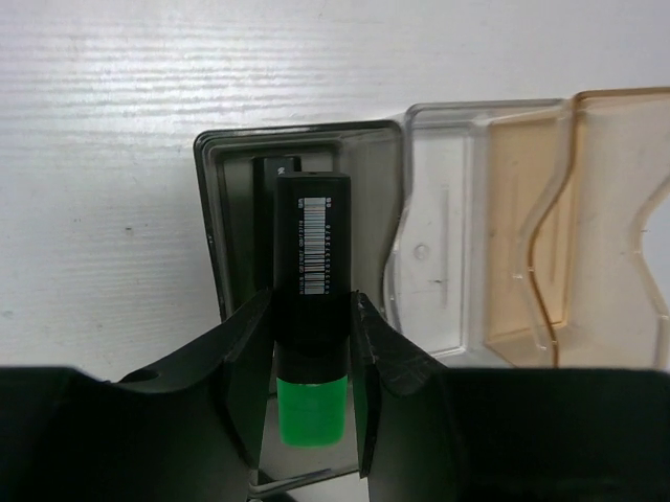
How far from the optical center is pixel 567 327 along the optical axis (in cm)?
29.7

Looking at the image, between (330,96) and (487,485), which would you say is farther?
(330,96)

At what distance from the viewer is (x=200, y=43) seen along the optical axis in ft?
0.630

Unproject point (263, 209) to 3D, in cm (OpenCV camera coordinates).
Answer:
(-3.4, -2.4, 21.7)

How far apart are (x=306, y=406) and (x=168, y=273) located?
0.113m

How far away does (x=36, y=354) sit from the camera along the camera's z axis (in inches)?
8.06

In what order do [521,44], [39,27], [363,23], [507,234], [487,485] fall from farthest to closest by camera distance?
[507,234]
[521,44]
[363,23]
[39,27]
[487,485]

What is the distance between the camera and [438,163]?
9.41 inches

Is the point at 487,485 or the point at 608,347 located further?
the point at 608,347

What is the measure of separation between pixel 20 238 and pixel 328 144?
155 mm

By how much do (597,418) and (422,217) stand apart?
0.718ft

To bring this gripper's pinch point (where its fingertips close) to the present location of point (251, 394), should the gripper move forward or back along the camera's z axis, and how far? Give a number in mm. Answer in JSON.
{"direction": "back", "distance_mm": 56}

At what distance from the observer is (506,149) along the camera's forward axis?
0.816ft

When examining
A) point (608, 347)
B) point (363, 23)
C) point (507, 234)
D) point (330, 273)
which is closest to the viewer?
point (330, 273)

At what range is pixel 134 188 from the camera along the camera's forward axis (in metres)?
0.199

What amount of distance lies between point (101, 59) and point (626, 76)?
11.96 inches

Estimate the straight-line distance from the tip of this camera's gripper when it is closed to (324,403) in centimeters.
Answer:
3.5

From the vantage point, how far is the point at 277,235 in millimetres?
132

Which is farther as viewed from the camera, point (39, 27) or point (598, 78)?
point (598, 78)

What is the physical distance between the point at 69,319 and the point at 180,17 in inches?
6.15

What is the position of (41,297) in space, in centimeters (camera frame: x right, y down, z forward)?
(-14.0, 2.1, 19.9)

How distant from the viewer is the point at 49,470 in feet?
0.106

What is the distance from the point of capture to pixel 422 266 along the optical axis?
0.253m

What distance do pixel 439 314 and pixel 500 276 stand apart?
4.9cm

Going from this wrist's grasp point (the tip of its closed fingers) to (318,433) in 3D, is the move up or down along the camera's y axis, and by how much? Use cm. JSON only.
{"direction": "down", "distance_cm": 4.6}

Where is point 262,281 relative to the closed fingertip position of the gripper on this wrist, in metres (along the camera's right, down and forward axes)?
(-0.030, -0.002, 0.076)

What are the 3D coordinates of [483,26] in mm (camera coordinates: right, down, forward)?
(87, -127, 226)
